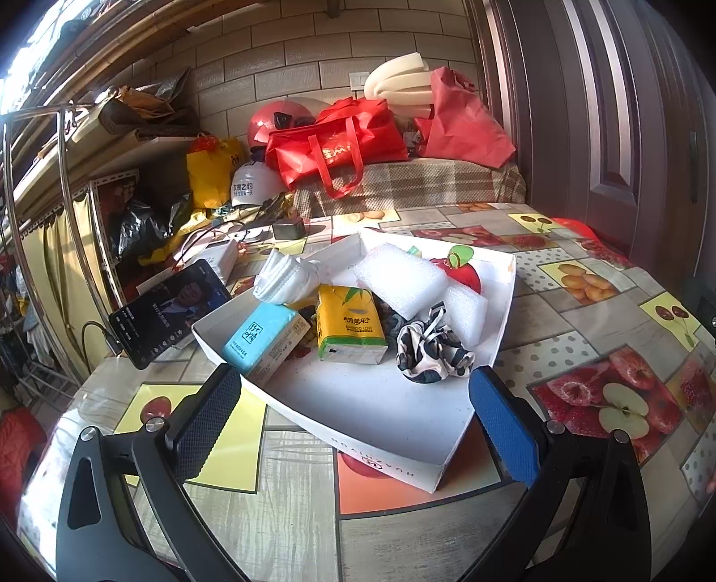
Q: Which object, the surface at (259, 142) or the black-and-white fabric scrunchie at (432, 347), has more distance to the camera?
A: The surface at (259, 142)
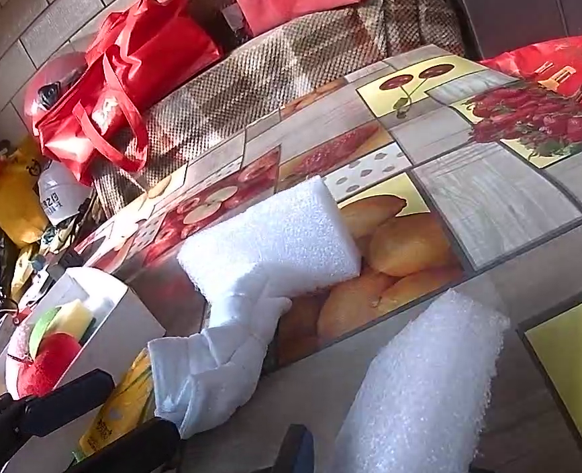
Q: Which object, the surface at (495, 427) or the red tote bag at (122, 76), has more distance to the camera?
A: The red tote bag at (122, 76)
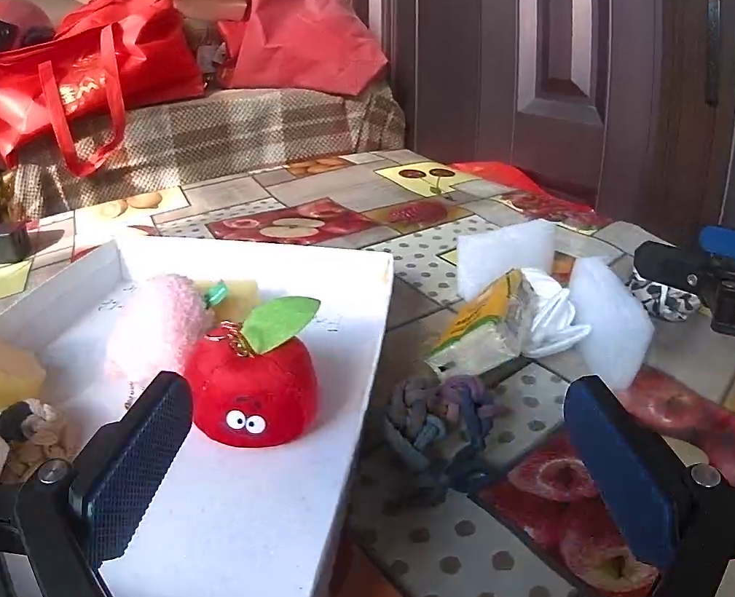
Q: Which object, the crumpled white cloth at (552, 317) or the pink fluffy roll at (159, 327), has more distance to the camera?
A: The crumpled white cloth
